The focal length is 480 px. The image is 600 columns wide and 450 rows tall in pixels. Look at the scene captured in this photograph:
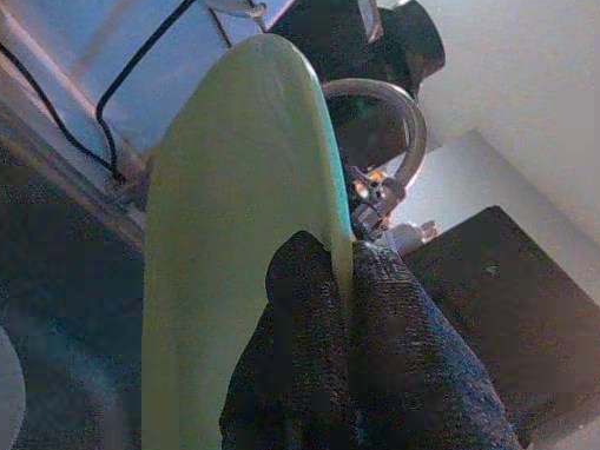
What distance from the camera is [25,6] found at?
416 millimetres

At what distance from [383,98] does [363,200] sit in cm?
12.8

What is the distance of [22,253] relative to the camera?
0.47 m

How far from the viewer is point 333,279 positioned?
7.6 cm

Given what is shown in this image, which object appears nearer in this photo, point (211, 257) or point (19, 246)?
point (211, 257)

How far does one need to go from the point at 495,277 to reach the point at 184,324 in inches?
22.07

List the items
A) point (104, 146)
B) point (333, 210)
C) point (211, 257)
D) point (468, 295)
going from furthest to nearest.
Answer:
point (468, 295) > point (104, 146) > point (211, 257) > point (333, 210)

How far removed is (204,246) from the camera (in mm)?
192

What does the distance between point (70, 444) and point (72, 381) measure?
0.07 m

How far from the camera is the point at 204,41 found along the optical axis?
49.2 cm

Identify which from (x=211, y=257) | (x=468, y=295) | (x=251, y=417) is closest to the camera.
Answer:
(x=251, y=417)

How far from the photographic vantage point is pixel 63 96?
18.61 inches

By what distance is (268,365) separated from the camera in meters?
0.06

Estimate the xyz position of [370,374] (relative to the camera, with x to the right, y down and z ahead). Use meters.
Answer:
(0.009, 0.020, 0.063)

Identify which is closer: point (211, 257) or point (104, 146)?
point (211, 257)

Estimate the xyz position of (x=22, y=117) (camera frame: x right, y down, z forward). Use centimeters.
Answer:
(-24.8, -9.6, 42.1)

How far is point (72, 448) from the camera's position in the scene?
1.799ft

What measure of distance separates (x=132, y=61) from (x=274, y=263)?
37.9 cm

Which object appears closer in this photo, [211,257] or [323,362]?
[323,362]

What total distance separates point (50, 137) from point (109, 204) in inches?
3.59

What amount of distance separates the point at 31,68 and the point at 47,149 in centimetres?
7.9

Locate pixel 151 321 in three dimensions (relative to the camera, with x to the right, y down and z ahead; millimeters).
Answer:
(-70, 46, 225)

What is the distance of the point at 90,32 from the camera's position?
449 mm
